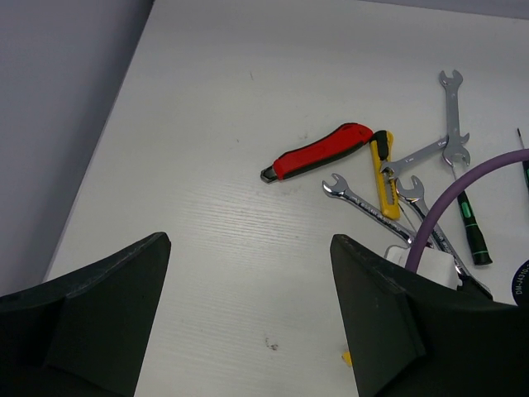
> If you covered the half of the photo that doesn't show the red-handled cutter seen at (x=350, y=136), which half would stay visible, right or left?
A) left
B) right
B)
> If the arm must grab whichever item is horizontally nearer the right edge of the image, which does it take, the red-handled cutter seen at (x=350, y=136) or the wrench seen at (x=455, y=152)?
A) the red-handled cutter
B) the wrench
B)
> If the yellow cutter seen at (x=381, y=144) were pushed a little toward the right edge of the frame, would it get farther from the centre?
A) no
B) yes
B)
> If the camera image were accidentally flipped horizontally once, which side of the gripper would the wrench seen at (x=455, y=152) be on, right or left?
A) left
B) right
A)
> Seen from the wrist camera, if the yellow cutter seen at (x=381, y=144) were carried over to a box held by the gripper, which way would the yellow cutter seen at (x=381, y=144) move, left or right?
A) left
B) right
A)
